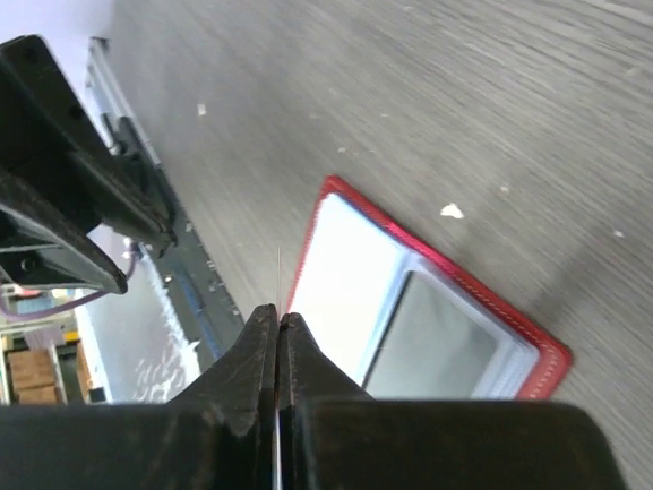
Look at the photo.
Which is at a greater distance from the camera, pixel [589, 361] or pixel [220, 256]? Pixel [220, 256].
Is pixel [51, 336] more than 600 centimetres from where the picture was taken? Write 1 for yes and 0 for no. 0
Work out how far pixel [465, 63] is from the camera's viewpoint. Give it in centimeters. 21.0 centimetres.
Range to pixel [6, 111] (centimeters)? 21.5 centimetres.
